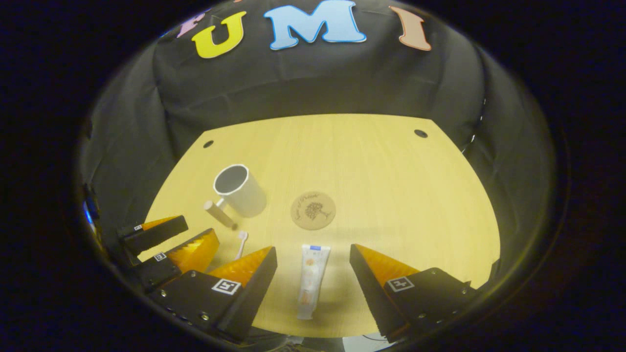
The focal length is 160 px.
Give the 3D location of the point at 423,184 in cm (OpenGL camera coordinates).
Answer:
(25.5, 1.7, -29.3)

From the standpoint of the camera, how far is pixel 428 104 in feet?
1.342

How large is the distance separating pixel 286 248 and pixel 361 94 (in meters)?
0.586

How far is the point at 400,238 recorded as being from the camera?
22.5 cm

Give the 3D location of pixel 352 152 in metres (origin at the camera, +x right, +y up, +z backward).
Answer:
(0.110, 0.112, -0.385)

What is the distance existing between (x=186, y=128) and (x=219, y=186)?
32.47 inches

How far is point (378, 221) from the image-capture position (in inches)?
9.90

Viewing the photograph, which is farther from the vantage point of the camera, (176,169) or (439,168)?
(176,169)

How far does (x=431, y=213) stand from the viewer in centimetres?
24.5

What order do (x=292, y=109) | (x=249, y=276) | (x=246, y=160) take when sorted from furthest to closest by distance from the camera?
(x=292, y=109) → (x=246, y=160) → (x=249, y=276)

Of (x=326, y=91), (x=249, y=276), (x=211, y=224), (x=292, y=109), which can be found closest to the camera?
(x=249, y=276)

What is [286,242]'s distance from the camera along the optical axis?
248 mm

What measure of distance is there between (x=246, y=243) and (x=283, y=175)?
0.182 m

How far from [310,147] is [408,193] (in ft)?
0.884

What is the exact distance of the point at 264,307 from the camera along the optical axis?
17.5 cm

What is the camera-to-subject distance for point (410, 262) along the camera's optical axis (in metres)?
0.194

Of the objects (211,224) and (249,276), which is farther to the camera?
(211,224)

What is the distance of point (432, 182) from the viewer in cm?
29.6

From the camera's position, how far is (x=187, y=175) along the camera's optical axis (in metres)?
0.414

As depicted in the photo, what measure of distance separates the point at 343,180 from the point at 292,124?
335 mm

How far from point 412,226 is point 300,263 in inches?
7.97

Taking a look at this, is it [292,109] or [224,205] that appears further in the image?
[292,109]

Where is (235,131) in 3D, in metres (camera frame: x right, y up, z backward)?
(-0.289, 0.272, -0.556)
